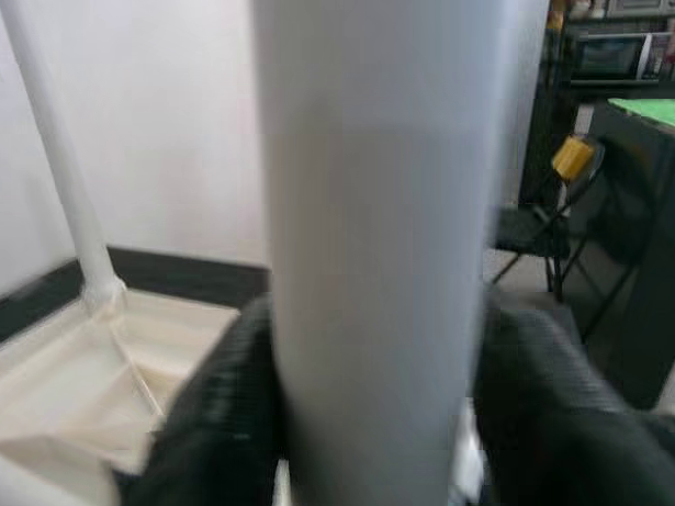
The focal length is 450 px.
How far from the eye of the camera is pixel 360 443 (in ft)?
0.209

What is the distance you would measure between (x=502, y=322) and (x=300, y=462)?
40 mm

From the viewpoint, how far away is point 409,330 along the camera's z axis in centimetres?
5.7

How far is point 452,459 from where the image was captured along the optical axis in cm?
7.0

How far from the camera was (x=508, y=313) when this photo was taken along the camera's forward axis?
0.245 ft

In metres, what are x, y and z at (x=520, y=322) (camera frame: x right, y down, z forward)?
(0.030, 0.011, 0.072)

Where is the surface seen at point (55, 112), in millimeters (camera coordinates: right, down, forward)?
(-295, -147, 466)

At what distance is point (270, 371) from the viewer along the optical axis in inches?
2.74

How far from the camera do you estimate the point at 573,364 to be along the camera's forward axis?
64 mm

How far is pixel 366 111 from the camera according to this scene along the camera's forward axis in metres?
0.053

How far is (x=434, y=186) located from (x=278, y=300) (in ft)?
0.090

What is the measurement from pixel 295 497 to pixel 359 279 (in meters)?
0.044

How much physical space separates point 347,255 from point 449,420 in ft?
0.103

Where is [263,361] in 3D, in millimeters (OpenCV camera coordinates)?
(-12, 17, 70)

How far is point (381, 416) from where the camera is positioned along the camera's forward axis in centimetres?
6.2

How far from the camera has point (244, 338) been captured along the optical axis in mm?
73

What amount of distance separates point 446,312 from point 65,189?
54.4 centimetres
